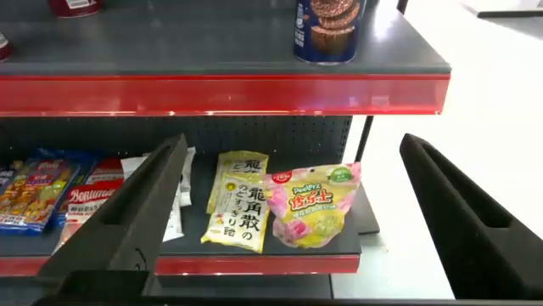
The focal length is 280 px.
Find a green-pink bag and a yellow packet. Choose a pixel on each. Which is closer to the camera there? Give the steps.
Green-pink bag: pixel (316, 204), depth ≈ 53.3 cm
Yellow packet: pixel (237, 200), depth ≈ 65.4 cm
Depths: 53.3 < 65.4
Answer: green-pink bag
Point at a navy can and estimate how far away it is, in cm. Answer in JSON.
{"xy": [329, 31], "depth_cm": 25.5}
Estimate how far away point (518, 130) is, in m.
1.81
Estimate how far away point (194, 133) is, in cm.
74.9
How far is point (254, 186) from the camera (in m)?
0.68
